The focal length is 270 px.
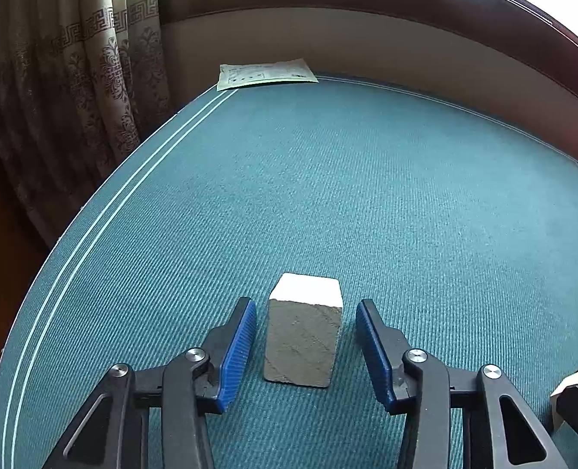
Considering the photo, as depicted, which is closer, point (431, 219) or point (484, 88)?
point (431, 219)

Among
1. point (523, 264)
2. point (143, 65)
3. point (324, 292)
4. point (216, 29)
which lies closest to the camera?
point (324, 292)

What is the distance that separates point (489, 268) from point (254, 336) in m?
0.154

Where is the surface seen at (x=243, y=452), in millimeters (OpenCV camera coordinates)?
(-21, 94, 84)

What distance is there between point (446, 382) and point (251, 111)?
296 millimetres

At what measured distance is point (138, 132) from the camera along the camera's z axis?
503 millimetres

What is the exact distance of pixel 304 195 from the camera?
0.184 metres

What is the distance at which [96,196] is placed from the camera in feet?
0.621

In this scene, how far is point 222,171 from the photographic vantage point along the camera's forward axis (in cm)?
20.3

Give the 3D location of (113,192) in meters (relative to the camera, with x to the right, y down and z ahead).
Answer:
(-0.152, -0.036, 0.191)

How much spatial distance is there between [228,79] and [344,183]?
0.281 metres

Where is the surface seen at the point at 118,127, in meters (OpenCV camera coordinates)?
(-0.361, -0.223, 0.442)

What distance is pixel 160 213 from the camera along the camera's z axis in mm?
174

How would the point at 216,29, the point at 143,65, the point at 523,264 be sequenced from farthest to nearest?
the point at 143,65, the point at 216,29, the point at 523,264

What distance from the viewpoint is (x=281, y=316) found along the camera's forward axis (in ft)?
0.332

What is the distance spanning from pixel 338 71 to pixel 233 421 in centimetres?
49.3

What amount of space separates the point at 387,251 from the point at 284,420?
0.362 ft

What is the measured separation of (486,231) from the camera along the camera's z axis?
0.525 ft

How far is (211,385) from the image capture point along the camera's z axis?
6.7 centimetres

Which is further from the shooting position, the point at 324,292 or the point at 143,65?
the point at 143,65

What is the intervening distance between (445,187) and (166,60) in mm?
596

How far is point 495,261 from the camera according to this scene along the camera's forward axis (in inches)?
5.63

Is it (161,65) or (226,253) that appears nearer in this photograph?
(226,253)
